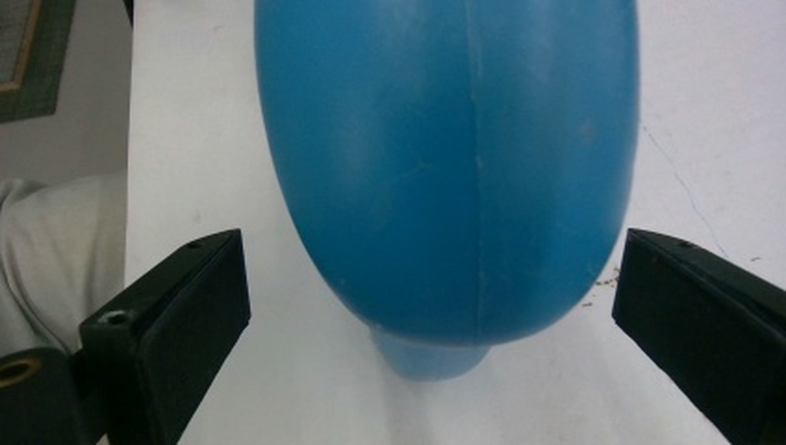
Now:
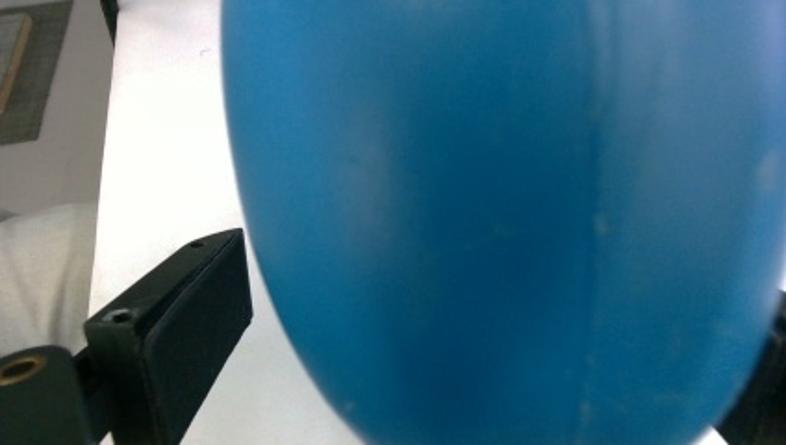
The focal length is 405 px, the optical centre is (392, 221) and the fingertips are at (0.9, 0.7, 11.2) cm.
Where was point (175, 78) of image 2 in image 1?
[192, 55]
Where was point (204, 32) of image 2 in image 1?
[218, 9]
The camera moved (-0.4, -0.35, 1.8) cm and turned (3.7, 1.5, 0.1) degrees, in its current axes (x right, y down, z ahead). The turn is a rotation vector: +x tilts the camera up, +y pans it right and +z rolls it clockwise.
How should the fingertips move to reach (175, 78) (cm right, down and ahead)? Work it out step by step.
In image 1: (192, 55)
Lens distortion: small
With the camera's turn undone = (192, 55) rotated by (-3.7, -1.5, -0.1) degrees = (183, 83)
Parallax in x = 183 - 175 = 8 px, too small to triangulate
Depth: about 25.6 cm
Right of the camera: about -13.9 cm
Down from the camera: about -9.2 cm
From the fingertips = (right, down, depth) - fingertips = (-13.9, -9.2, 25.6) - (0.9, 0.7, 11.2) = (-14.8, -9.9, 14.4) cm
Would the fingertips close on that exact spot? no
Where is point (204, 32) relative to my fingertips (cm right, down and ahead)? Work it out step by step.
In image 1: (218, 9)
Lens distortion: small
With the camera's turn undone = (218, 9) rotated by (-3.7, -1.5, -0.1) degrees = (211, 39)
Parallax in x = 211 - 204 = 7 px, too small to triangulate
Depth: about 27.6 cm
Right of the camera: about -12.9 cm
Down from the camera: about -13.1 cm
From the fingertips = (right, down, depth) - fingertips = (-12.9, -13.1, 27.6) - (0.9, 0.7, 11.2) = (-13.8, -13.8, 16.4) cm
Would the fingertips close on that exact spot? no
